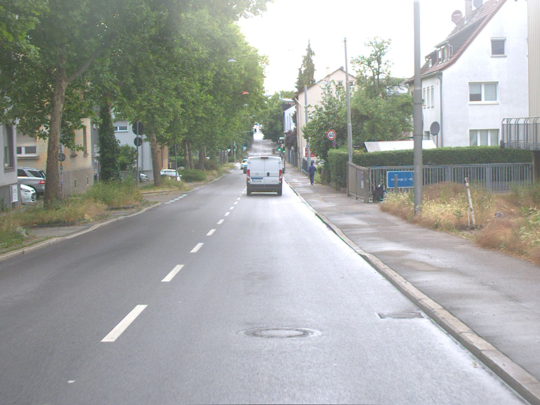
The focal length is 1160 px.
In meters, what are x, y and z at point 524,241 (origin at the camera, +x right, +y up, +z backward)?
(4.35, -0.66, -19.71)

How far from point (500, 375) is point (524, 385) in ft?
2.42

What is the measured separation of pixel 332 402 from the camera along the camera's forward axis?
794 centimetres

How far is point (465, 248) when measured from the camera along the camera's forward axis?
21.5 meters

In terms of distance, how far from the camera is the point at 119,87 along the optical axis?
45788 millimetres

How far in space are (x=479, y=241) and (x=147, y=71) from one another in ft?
104

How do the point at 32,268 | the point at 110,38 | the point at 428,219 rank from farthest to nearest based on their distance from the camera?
1. the point at 110,38
2. the point at 428,219
3. the point at 32,268

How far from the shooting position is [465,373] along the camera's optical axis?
9041 millimetres

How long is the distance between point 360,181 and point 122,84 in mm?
18027

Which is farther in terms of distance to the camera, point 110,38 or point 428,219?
point 110,38

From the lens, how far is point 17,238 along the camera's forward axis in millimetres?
23610

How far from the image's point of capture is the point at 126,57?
45470 mm

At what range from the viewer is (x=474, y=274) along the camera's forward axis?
53.5ft

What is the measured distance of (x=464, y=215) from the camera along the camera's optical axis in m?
28.0

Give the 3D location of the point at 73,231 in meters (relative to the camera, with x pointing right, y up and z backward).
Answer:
(-5.08, -0.74, -29.97)

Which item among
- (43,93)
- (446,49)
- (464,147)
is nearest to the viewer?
(43,93)

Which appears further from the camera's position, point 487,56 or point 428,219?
point 487,56

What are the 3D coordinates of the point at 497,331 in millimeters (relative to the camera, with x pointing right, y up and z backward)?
(2096, -1184, -10650)

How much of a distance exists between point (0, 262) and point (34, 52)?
13912mm

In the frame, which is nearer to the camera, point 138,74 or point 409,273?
point 409,273

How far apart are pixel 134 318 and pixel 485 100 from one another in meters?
60.1

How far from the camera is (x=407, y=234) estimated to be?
26872 mm

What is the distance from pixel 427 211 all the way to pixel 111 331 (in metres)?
20.5
